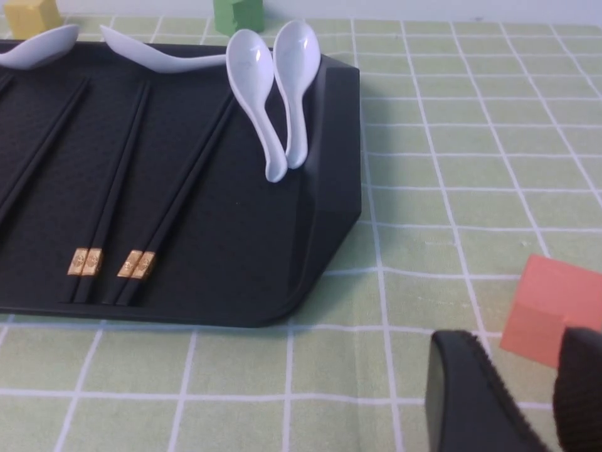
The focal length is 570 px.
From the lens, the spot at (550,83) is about 50.1 centimeters away.
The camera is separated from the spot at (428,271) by 33.3 centimeters.
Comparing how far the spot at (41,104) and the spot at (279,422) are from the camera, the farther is the spot at (41,104).
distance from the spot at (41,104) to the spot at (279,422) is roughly 36.7 centimeters
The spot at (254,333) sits 30.0 centimeters from the camera.
